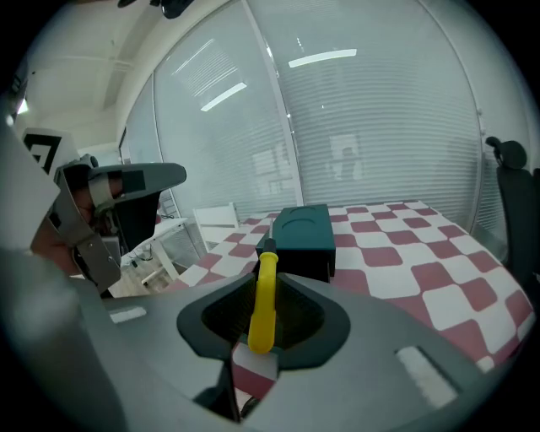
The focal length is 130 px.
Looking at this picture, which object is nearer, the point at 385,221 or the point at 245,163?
the point at 385,221

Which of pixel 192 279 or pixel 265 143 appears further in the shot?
pixel 265 143

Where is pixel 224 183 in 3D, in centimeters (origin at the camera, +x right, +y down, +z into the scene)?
(-26.9, -17.5, 70.2)

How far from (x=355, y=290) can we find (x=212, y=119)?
34.68 inches

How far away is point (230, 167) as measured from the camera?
2.117ft

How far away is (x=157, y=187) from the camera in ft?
0.312

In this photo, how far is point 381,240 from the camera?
0.803 ft

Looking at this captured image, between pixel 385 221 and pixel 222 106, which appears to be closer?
pixel 385 221

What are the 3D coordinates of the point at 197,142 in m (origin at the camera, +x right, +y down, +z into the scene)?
(-0.449, -0.438, 0.655)

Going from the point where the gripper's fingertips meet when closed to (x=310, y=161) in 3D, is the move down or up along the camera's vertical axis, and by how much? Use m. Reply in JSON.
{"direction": "up", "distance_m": 0.274}

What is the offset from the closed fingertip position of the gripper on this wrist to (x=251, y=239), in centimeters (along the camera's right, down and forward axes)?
(-5.7, 3.0, 30.3)

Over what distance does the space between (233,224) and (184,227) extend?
733mm

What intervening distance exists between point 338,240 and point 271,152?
459 millimetres

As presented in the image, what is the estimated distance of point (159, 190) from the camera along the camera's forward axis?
3.84 inches

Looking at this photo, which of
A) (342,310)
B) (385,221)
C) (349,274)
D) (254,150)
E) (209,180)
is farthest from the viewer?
(209,180)

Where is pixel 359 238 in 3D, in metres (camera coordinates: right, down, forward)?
(0.225, 0.062, 0.281)

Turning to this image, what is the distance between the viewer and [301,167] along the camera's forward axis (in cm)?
52.7

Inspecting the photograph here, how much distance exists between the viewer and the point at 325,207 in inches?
13.85

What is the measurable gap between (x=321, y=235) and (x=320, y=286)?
157mm

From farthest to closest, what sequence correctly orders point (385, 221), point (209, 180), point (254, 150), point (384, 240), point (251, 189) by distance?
point (209, 180)
point (251, 189)
point (254, 150)
point (385, 221)
point (384, 240)

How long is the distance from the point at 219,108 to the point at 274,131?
34.3cm

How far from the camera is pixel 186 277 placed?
267mm

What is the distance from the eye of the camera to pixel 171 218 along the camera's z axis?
3.303ft

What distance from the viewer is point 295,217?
32.8 centimetres

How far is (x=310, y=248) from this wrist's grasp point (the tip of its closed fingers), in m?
0.115

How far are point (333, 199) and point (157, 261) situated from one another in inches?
64.86

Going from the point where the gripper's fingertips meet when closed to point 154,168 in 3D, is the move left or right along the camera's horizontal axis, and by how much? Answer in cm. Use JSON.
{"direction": "left", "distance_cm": 10.0}
